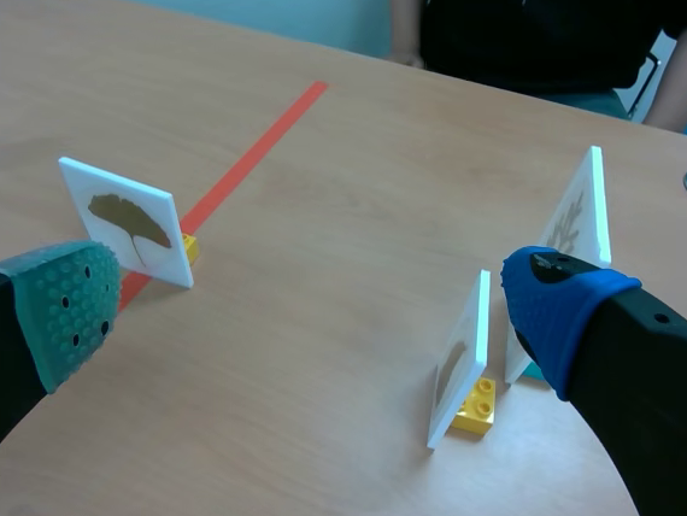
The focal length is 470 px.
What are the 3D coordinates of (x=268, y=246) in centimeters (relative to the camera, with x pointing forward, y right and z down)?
(42.4, -6.7, -1.0)

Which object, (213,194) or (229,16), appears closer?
(213,194)

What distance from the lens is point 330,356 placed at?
355 mm

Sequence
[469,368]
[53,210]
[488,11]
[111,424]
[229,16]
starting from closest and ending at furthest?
[469,368] → [111,424] → [53,210] → [488,11] → [229,16]

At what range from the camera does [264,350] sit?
0.36 meters

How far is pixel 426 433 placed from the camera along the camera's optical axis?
0.32 meters

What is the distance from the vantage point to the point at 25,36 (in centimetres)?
66.7

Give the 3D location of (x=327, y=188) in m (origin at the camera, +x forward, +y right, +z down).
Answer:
(0.478, -0.016, -0.070)

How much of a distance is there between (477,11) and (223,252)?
62.4cm

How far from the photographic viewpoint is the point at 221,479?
0.975 ft

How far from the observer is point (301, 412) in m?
0.33

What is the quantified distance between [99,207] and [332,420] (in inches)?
9.04

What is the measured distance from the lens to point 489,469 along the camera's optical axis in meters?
0.30

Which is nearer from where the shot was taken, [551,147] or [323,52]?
[551,147]

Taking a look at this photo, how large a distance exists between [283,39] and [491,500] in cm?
64.0

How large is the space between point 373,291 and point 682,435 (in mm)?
330

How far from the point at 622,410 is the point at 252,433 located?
0.903 ft

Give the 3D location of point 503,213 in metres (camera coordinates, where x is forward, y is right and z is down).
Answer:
(0.461, 0.158, -0.043)

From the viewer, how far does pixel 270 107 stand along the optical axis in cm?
56.9

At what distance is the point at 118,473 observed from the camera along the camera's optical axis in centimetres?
29.8

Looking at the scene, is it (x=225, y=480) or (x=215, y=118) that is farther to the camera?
(x=215, y=118)

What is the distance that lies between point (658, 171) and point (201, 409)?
53.0cm

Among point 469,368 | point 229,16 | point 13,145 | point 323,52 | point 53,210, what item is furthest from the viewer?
point 229,16
